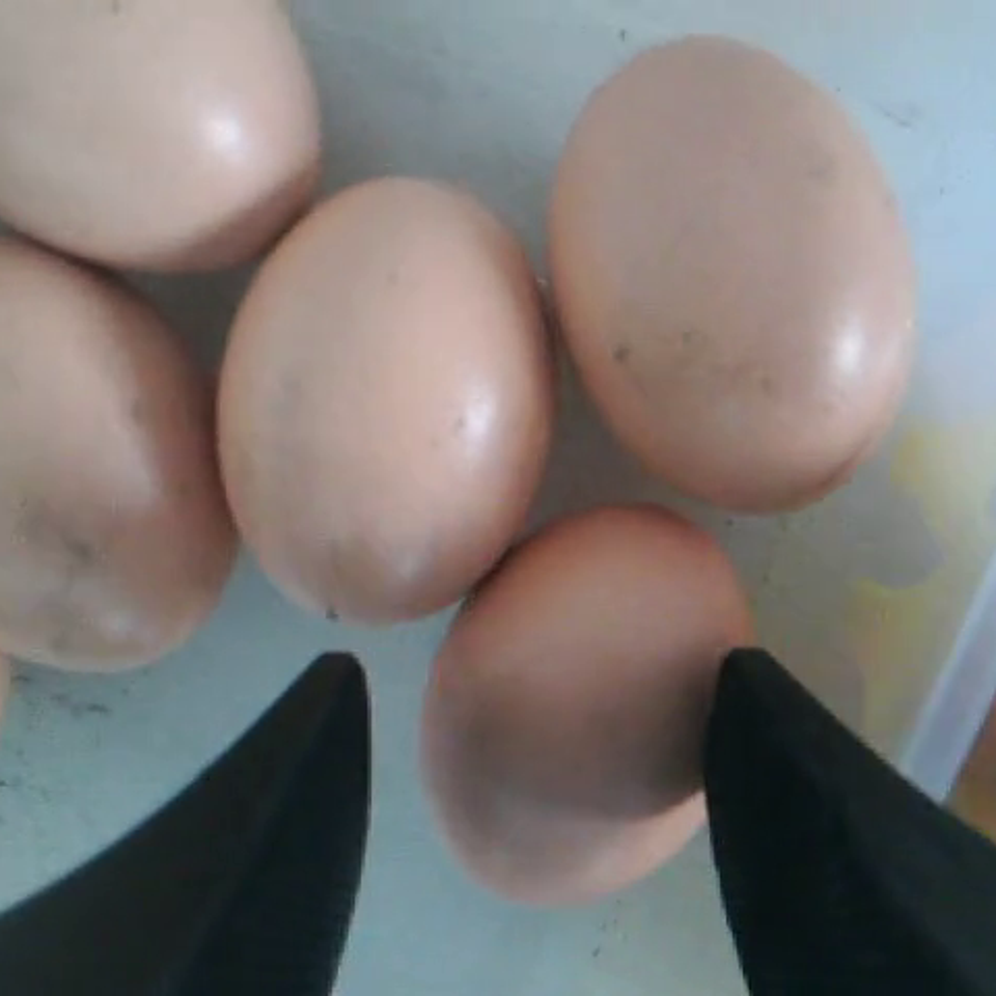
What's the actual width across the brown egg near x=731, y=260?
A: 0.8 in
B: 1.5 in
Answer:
B: 1.5 in
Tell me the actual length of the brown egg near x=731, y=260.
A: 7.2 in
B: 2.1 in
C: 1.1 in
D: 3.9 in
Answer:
B: 2.1 in
